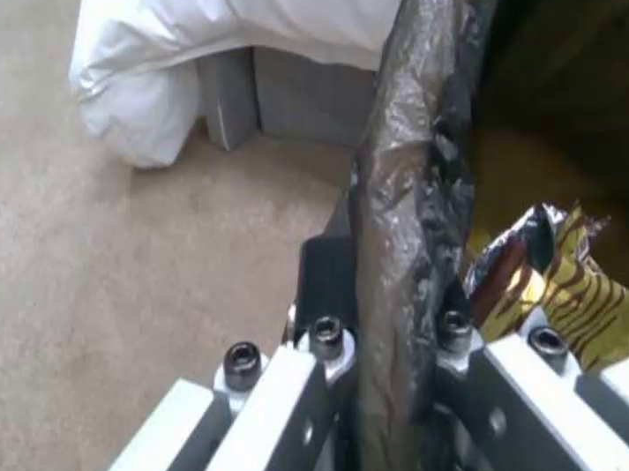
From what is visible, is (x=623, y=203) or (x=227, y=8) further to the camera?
(x=227, y=8)

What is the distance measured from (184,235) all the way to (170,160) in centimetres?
14.3

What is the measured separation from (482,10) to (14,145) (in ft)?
3.404

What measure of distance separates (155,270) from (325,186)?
32.4 centimetres

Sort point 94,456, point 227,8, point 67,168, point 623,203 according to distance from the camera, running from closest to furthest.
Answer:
point 623,203
point 94,456
point 227,8
point 67,168

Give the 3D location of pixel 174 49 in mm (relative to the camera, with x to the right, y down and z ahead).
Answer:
(-234, -233, 716)

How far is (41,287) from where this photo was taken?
2.357 feet

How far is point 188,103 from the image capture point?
2.715 feet

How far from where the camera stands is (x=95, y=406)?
610 mm

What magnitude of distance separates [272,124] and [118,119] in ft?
0.975

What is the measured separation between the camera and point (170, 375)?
0.630m

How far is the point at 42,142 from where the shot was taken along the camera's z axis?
35.93 inches

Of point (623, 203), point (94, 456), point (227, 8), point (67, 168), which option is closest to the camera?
point (623, 203)

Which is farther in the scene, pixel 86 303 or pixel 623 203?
pixel 86 303

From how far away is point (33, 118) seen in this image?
95.7 centimetres

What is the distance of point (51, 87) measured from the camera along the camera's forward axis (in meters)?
1.019

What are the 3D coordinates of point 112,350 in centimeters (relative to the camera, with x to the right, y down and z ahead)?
(-30.1, 12.8, 65.6)

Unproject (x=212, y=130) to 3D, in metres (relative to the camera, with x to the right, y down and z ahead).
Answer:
(-0.209, -0.162, 0.885)

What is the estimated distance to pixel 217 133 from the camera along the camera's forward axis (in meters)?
0.877

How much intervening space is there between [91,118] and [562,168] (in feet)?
2.369

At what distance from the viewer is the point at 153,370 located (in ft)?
2.088

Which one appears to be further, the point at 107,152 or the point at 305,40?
the point at 107,152

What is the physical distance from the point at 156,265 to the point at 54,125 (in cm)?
42.3
